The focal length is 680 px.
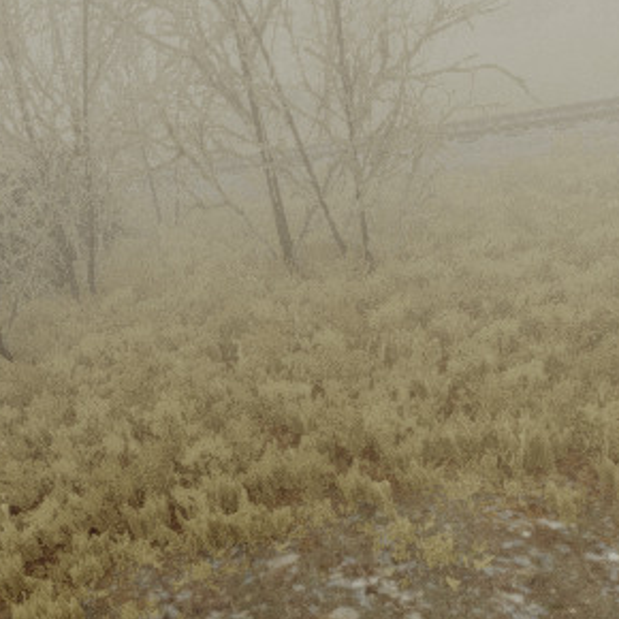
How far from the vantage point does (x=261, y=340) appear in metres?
8.73

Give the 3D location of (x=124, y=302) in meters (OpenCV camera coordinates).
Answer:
(-3.16, -0.12, 11.13)

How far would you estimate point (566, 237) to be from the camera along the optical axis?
10849 mm

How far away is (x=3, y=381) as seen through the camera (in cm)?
884

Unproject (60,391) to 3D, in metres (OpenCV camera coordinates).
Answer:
(-3.43, 1.13, 8.87)

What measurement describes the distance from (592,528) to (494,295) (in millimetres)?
4054

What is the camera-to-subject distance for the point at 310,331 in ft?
30.8

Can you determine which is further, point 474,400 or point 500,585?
point 474,400

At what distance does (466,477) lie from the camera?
6279 mm

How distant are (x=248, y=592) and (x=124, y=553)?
1248mm

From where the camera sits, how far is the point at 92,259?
12.1m

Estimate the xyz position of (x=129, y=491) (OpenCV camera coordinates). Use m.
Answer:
(-1.69, 1.69, 6.07)

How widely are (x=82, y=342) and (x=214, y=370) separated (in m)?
2.47

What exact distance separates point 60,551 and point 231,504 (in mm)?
1596

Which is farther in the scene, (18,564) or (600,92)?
(600,92)

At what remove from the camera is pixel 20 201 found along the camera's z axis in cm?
1384

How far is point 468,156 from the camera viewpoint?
1673cm

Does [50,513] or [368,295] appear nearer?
[50,513]

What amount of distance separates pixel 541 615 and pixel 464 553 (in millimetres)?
734

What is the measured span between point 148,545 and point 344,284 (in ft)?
15.6

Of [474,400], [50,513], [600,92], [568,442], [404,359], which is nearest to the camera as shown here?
[50,513]

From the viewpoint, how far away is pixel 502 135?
1745 centimetres

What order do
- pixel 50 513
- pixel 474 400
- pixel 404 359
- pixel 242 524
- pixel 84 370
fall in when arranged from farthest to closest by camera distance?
pixel 84 370
pixel 404 359
pixel 474 400
pixel 50 513
pixel 242 524
